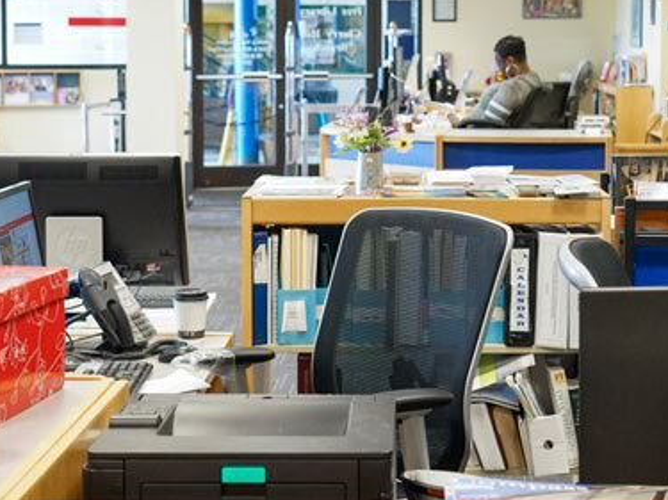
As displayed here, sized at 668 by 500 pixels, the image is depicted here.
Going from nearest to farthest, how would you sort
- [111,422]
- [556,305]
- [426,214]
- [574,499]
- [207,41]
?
[574,499], [111,422], [426,214], [556,305], [207,41]

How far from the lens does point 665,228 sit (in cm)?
400

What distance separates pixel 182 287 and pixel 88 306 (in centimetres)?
52

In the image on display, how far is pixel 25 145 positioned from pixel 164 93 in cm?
344

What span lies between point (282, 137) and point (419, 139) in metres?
5.77

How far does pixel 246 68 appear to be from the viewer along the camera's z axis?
1344 centimetres

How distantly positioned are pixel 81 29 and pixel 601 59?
5.69 m

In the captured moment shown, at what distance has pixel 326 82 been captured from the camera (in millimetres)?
13494

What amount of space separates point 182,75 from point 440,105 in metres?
2.35

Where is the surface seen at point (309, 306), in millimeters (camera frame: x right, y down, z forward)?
(-76, 179, 4288)

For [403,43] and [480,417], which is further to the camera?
[403,43]

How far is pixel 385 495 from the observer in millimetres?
1741

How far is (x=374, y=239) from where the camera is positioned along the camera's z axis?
3301mm

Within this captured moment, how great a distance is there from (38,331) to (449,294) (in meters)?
1.25

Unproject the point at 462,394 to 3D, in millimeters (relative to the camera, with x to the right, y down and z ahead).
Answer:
(295, 328, 3062)

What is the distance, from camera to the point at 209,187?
1344 cm

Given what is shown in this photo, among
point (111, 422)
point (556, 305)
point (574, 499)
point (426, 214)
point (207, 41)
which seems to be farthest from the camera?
point (207, 41)

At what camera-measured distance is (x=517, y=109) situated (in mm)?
8268

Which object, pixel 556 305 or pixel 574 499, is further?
pixel 556 305

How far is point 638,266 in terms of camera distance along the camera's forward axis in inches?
157

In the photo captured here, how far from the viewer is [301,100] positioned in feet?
43.9

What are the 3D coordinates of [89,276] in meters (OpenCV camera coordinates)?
(-0.58, 0.06, 3.25)
